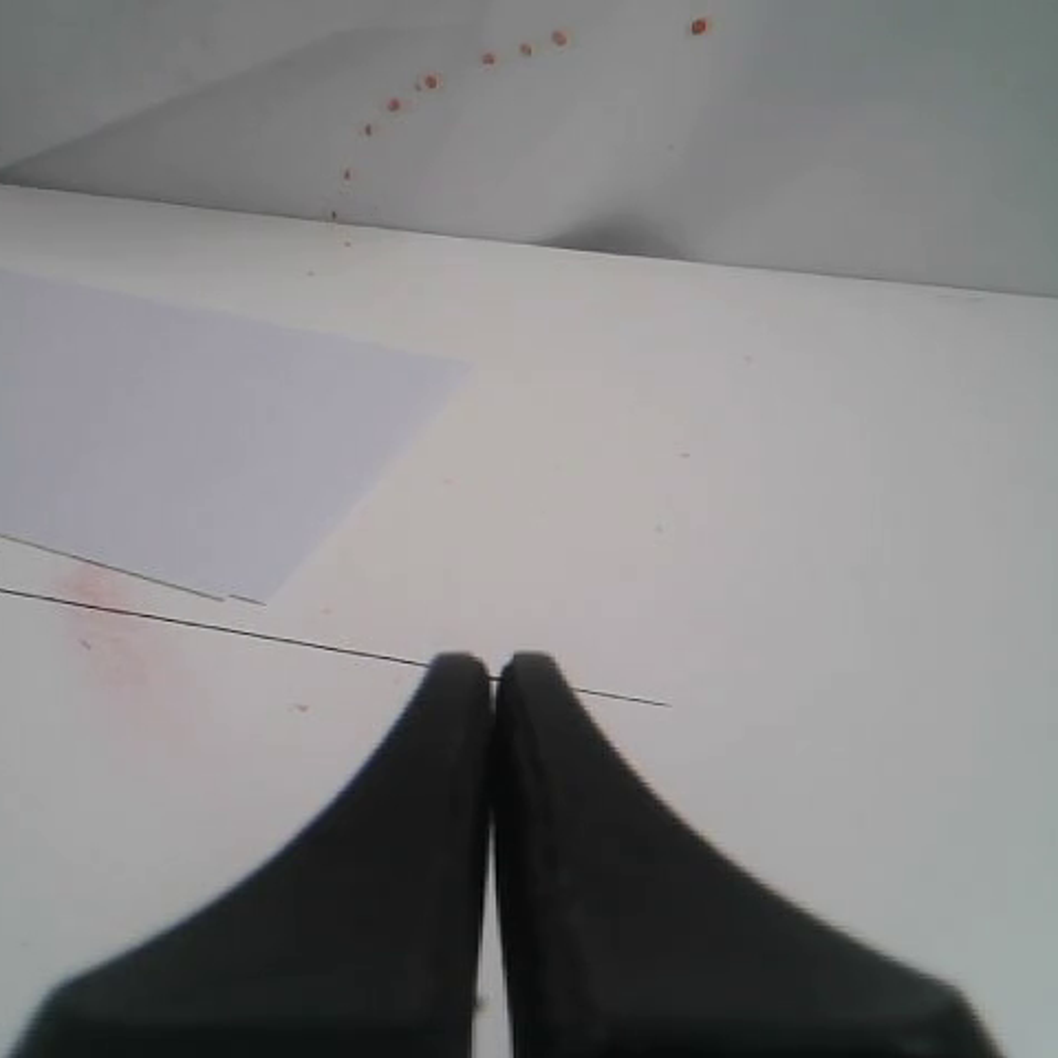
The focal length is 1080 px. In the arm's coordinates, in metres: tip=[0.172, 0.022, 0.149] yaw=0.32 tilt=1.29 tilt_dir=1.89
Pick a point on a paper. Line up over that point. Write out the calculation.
Paper: pixel (162, 441)
Going straight down, the gripper lands: below the image
Error right in the image ≈ -0.138 m
Error up in the image ≈ 0.336 m
Image right, in the arm's axes = (cos(yaw), sin(yaw)) = (cos(0.32), sin(0.32)) = (0.949, 0.315)
Image up, in the arm's axes = (-sin(yaw), cos(yaw)) = (-0.315, 0.949)
Move = error right × image right + error up × image up = -0.138 × (0.949, 0.315) + 0.336 × (-0.315, 0.949) = (-0.237, 0.275) m
Goal = tip + move = (0.172, 0.022) + (-0.237, 0.275) = (-0.065, 0.297) m
Distance to move = √((-0.237)² + 0.275²) = 0.363 m
Lined up to begin with (within 0.02 m)? 0.363 ≥ 0.02, so no
